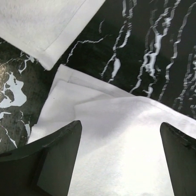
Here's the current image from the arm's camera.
**Question:** Estimate the straight-line distance from the gripper tips to the layered towel located at (122, 155).
**Answer:** about 13.3 centimeters

